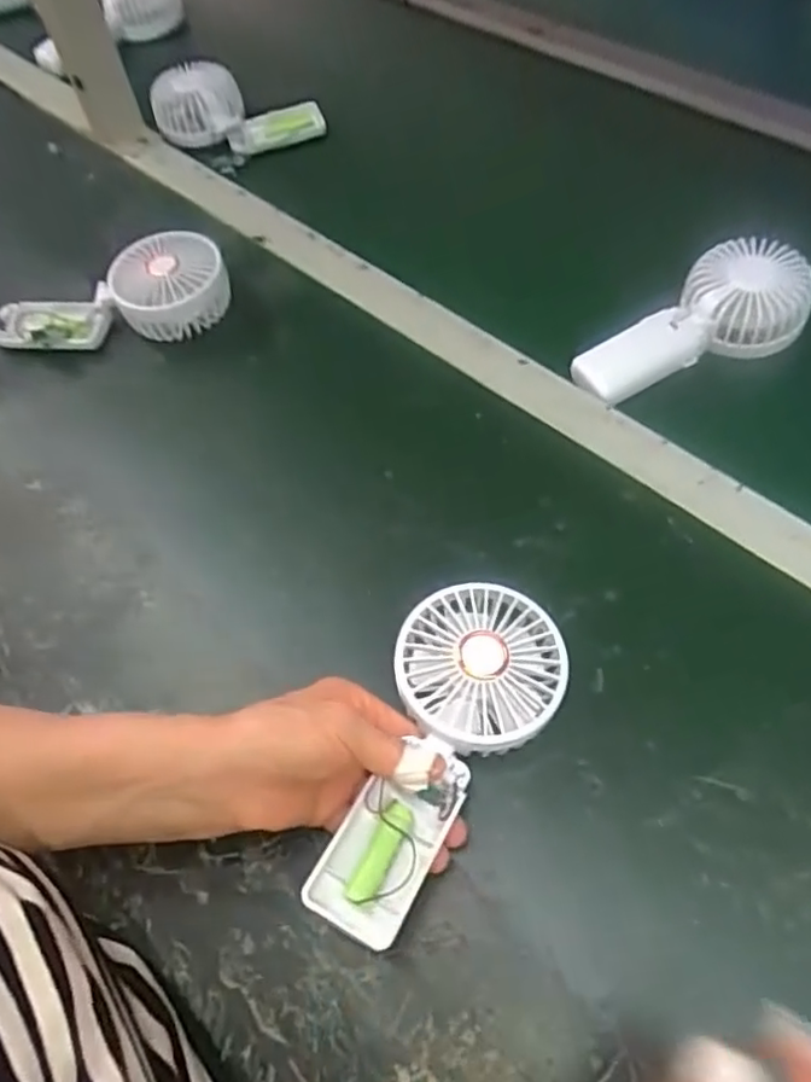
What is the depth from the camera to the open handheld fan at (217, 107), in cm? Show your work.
Opposite edges: (149, 99), (326, 122)
True size across the line of sight ~ 17.2 cm
Size in the image = sqrt((326 - 149)**2 + (122 - 99)**2) = 178 px
Focal length ~ 740 px
Distance from the camera = focal length * true size / size in the image = 740 * 17.2 / 178 = 71.5 cm
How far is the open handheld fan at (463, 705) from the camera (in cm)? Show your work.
Opposite edges: (528, 597), (316, 914)
True size across the line of sight ~ 19.0 cm
Size in the image = sqrt((528 - 316)**2 + (914 - 597)**2) = 381 px
Distance from the camera = focal length * true size / size in the image = 740 * 19.0 / 381 = 36.9 cm
